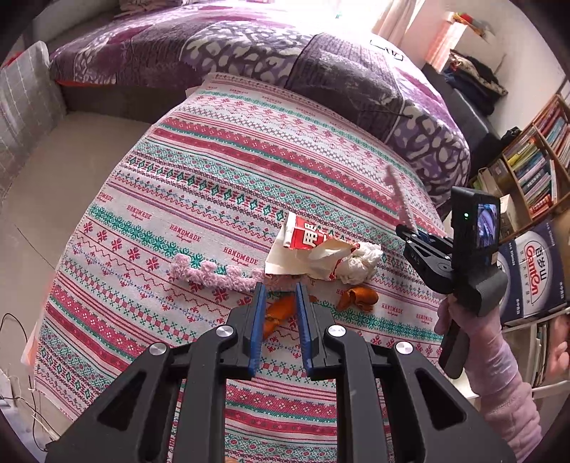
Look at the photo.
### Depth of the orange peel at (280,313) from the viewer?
About 22.0 centimeters.

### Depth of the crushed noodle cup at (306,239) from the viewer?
About 21.1 centimeters.

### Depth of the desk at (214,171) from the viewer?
About 27.7 centimeters.

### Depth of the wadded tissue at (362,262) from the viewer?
About 24.3 centimeters.

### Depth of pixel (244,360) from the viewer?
About 6.9 centimeters.

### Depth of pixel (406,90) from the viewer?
About 42.4 centimeters.

